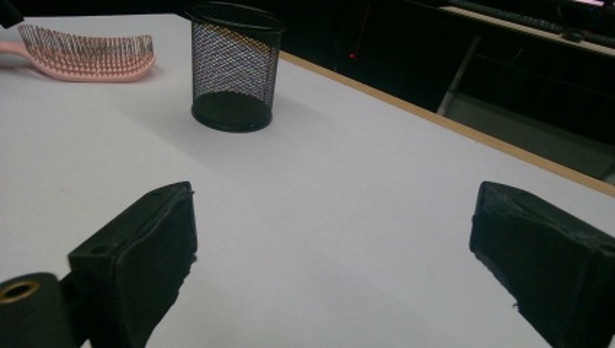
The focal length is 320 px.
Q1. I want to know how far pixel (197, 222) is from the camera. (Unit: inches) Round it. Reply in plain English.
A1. From the lens, pixel (197, 222) is about 8 inches away.

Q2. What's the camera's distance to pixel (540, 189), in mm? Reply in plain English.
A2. The distance between the lens and pixel (540, 189) is 332 millimetres.

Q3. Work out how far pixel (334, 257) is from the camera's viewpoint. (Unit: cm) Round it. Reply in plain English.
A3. Seen from the camera, pixel (334, 257) lies at a depth of 20 centimetres.

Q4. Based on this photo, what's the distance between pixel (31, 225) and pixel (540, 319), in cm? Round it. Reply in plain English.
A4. The Euclidean distance from pixel (31, 225) to pixel (540, 319) measures 24 centimetres.

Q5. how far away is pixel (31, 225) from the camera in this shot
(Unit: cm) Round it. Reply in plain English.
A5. The range from the camera to pixel (31, 225) is 18 centimetres.

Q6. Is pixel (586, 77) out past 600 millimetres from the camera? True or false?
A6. true

